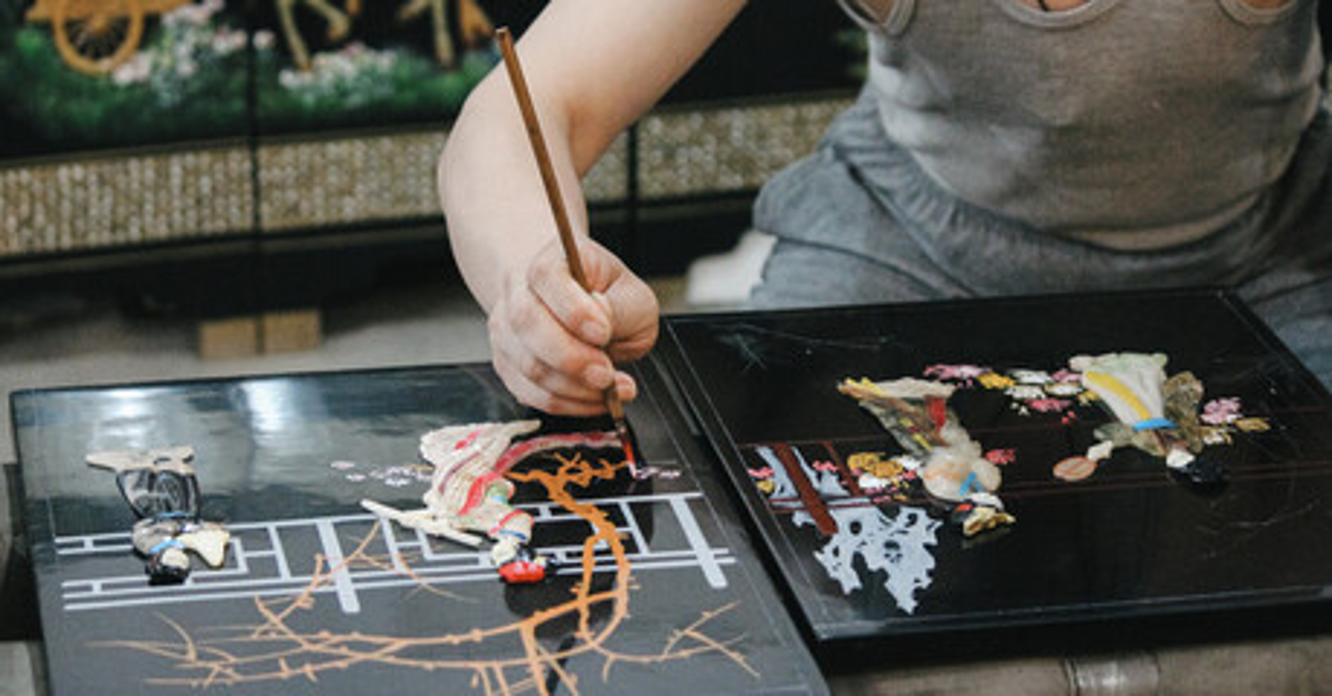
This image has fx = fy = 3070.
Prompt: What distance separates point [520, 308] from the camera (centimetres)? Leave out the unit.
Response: 131

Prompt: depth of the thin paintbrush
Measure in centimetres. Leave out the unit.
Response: 126

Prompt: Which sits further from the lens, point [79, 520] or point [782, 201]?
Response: point [782, 201]

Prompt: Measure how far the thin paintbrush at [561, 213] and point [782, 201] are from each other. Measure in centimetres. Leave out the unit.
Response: 47

